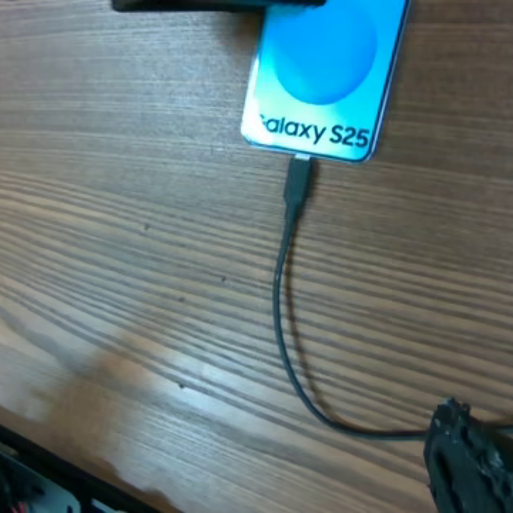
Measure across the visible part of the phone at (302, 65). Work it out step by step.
Actual span: about 7.1 cm
Opposite edges: (256, 54), (389, 86)
Apparent span = sqrt((389 - 256)^2 + (86 - 54)^2) = 137 px
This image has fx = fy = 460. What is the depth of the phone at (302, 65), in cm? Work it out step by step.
Depth = focal length * actual span / apparent span = 460 * 7.1 / 137 = 23.8 cm
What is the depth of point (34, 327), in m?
0.378
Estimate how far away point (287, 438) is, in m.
0.284
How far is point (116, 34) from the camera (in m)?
0.296
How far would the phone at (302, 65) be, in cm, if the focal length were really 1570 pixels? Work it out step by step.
Depth = focal length * actual span / apparent span = 1570 * 7.1 / 137 = 81.4 cm
